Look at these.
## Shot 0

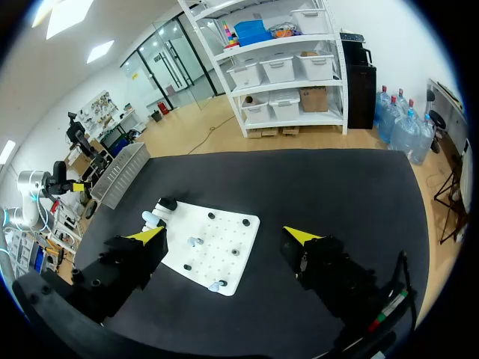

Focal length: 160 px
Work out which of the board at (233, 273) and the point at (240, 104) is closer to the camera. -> The board at (233, 273).
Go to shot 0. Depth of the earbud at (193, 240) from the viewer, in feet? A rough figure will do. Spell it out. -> One foot.
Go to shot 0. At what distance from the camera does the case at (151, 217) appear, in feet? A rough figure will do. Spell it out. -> One foot.
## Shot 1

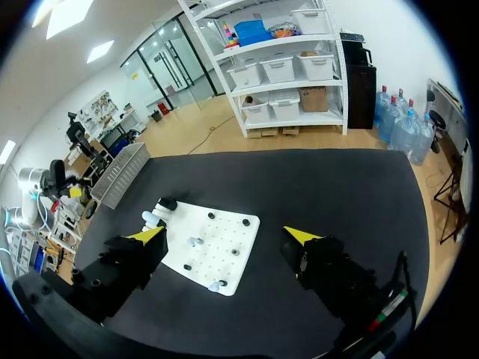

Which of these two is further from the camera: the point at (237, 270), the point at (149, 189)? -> The point at (149, 189).
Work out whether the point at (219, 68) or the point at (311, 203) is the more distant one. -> The point at (219, 68).
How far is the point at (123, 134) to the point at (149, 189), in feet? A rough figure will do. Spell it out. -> Twelve feet.
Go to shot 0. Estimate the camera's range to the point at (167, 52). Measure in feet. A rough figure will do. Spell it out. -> Nine feet.
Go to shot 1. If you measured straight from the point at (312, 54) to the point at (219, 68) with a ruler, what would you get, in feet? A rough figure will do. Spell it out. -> Three feet.
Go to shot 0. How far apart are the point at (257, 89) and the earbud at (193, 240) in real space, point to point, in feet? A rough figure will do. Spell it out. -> Five feet.
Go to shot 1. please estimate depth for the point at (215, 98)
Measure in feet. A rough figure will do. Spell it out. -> Eleven feet.
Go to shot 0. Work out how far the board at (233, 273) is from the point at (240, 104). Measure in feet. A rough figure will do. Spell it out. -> Six feet.
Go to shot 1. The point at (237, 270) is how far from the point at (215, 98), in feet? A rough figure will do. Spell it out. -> Twelve feet.
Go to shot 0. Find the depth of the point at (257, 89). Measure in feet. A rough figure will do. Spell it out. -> Four feet.
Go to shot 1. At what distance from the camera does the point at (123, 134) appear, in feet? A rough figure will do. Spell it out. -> Ten feet.
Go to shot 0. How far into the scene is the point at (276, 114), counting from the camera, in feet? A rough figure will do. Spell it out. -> Five feet.
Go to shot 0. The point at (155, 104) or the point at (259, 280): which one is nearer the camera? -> The point at (259, 280).
